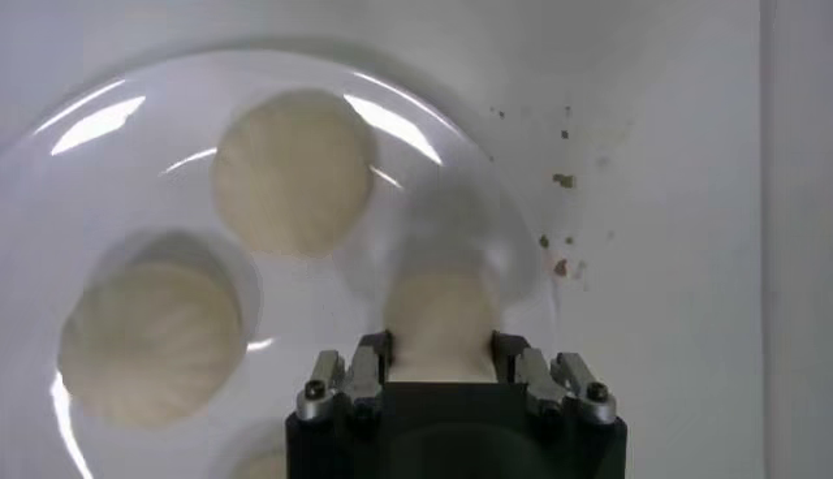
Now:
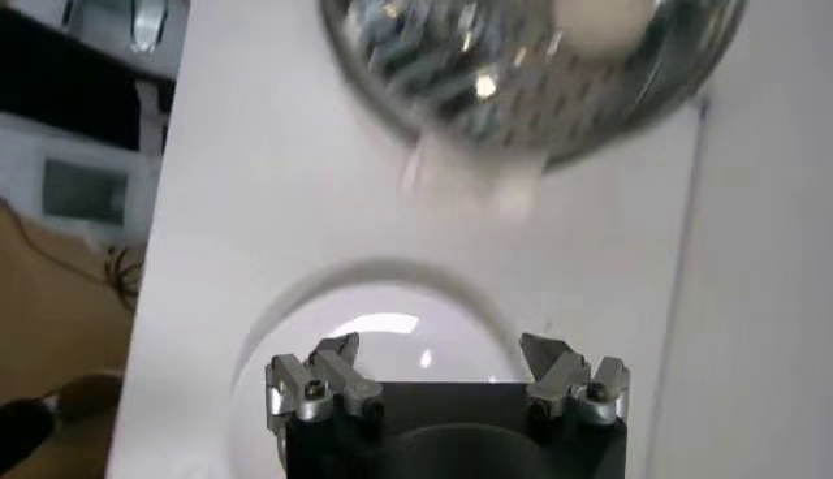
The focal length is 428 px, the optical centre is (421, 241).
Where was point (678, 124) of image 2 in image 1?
out of view
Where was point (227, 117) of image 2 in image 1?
out of view
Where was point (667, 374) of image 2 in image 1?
[773, 208]
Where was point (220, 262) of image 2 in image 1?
out of view
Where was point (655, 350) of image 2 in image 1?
[747, 171]
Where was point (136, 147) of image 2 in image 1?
out of view
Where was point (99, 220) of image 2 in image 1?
out of view
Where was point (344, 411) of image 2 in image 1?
on the gripper
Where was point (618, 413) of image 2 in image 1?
on the gripper
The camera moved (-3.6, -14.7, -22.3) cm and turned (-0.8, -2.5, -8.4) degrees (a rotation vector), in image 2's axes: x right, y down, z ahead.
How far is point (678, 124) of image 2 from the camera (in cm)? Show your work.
Same point in image 1: out of view, so can't triangulate
Depth by eye ≈ 50.1 cm
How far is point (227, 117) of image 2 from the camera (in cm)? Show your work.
Same point in image 1: out of view, so can't triangulate
Depth by eye ≈ 44.7 cm
